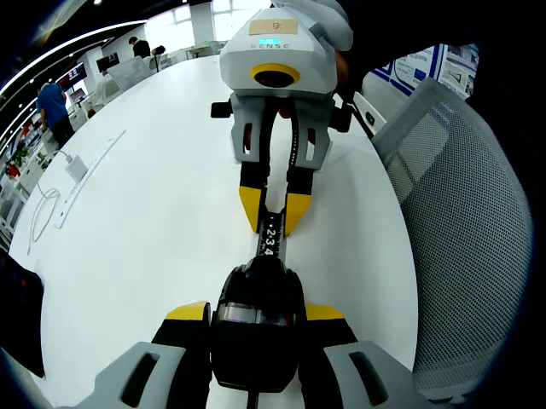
I want to know how far the spot at pixel (259,187) is from the camera.
16.1 centimetres
Tell me the distance from the viewpoint to the spot at pixel (275,66).
7.5 centimetres
The spot at pixel (299,123) is how far from the camera?
13.4 centimetres
I wonder if the spot at pixel (235,188) is further away from the camera than the spot at pixel (268,173).
Yes
Find the distance between the spot at pixel (384,287) and the camera.
14.9 centimetres
how far away is the spot at pixel (127,198) from the camera in this shot
21.3 centimetres
